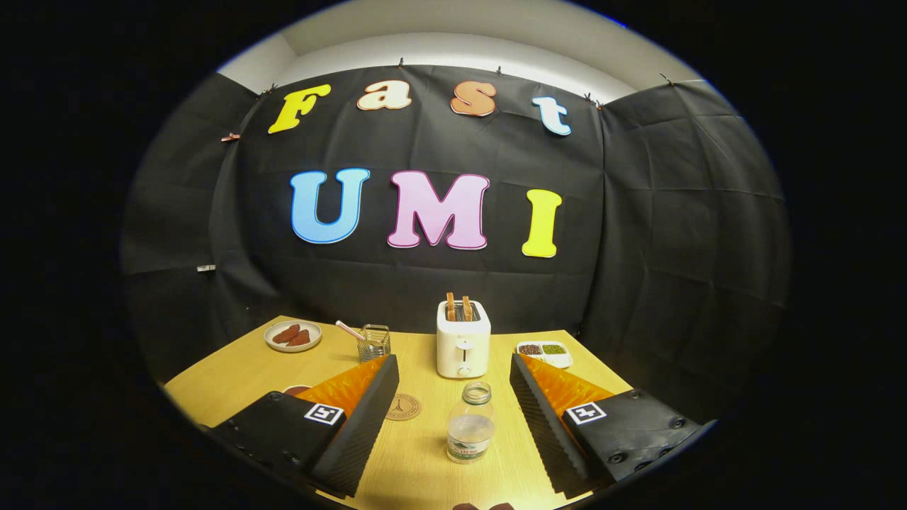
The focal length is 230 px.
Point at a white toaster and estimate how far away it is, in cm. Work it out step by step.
Location: (464, 337)
Edges: (436, 338), (489, 338)
Size in the image = 489 - 436 = 53 px
True size ≈ 11.4 cm
Distance from the camera = focal length × true size / size in the image = 230 × 11.4 / 53 = 49.5 cm
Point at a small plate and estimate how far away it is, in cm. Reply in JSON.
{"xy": [278, 328], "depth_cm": 57.7}
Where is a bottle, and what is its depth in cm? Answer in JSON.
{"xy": [470, 420], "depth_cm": 21.3}
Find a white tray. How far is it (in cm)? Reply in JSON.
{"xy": [562, 360], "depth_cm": 53.8}
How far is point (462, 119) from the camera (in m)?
0.73
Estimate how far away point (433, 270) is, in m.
0.78
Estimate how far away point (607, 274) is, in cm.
87.9
